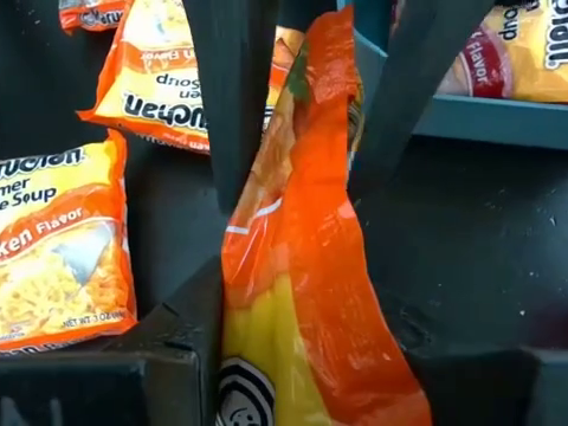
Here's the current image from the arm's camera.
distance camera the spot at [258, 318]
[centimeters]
7.4 cm or so.
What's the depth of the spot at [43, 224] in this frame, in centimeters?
Looks like 18.5 cm.
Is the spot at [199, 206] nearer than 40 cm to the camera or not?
Yes.
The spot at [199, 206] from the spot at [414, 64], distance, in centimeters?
approx 17.8 cm
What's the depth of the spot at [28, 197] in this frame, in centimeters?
Maybe 19.1 cm.
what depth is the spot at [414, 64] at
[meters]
The depth is 0.079 m.
